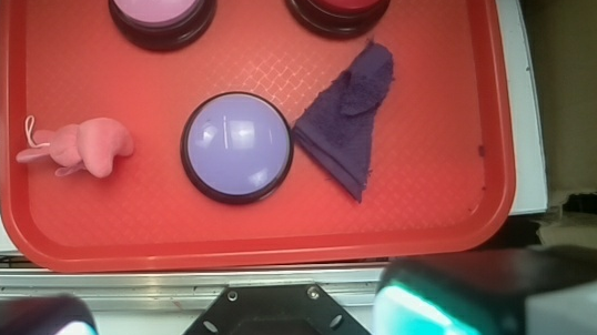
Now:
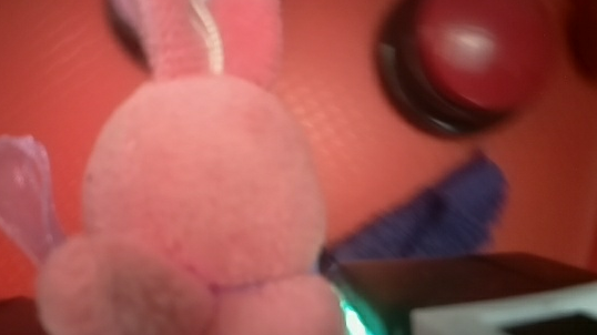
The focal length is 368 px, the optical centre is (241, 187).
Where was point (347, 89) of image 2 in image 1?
[275, 27]
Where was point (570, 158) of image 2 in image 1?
[436, 27]
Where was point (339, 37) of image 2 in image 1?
out of view
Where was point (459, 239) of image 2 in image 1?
[370, 94]
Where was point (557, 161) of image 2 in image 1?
[427, 31]
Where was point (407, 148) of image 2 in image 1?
[324, 51]
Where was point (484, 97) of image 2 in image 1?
[354, 3]
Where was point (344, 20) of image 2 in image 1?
out of view
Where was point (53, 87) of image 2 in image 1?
[94, 78]
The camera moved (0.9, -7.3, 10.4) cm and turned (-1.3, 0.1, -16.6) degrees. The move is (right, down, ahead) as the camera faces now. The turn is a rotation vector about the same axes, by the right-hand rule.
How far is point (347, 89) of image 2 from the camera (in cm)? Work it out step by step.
In image 1: (275, 27)
Lens distortion: small
Without the rotation = (275, 27) rotated by (1.3, -0.1, 16.6) degrees = (321, 34)
Parallax in y = 34 - 89 = -55 px
Pixels from centre = 34 - 187 = -153 px
Depth = (focal length * move down - pixels from centre * move ahead) / parallax = (368 * (-7.3) - (-153) * 10.4) / (-55) = (-2686.4 - (-1591.2)) / (-55) = -1095.2 / (-55) = 19.9 cm
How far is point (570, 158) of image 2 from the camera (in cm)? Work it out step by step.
In image 1: (436, 27)
Lens distortion: too large to triangulate
Estimated depth ~ 19.3 cm
